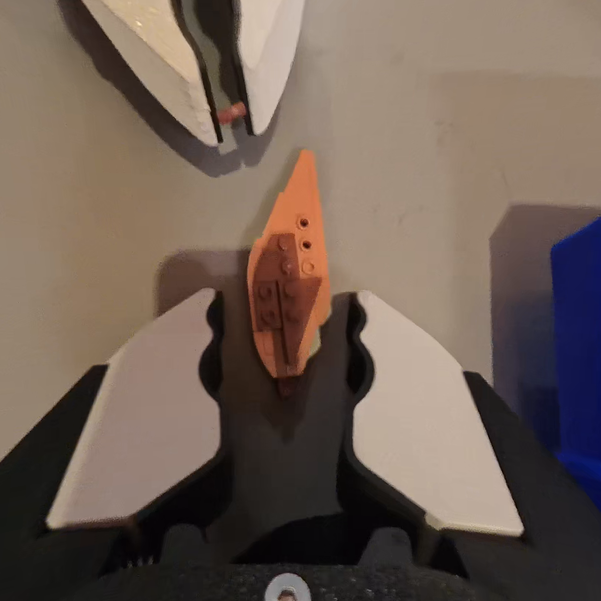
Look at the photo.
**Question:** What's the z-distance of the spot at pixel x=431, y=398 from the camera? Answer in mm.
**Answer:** The depth of the spot at pixel x=431, y=398 is 86 millimeters.

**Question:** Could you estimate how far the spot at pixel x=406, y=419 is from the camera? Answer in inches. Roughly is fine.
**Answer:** The spot at pixel x=406, y=419 is at a depth of 3 inches.

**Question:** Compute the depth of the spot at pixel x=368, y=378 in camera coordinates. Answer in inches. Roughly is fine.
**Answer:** The camera is separated from the spot at pixel x=368, y=378 by 4 inches.

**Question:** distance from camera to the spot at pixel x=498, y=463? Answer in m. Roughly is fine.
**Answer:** The spot at pixel x=498, y=463 is at a depth of 0.07 meters.

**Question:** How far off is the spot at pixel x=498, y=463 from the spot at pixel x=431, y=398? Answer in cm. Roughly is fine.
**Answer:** The real-world distance between the spot at pixel x=431, y=398 and the spot at pixel x=498, y=463 is approximately 2 centimeters.

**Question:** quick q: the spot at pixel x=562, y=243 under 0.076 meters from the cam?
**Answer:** no

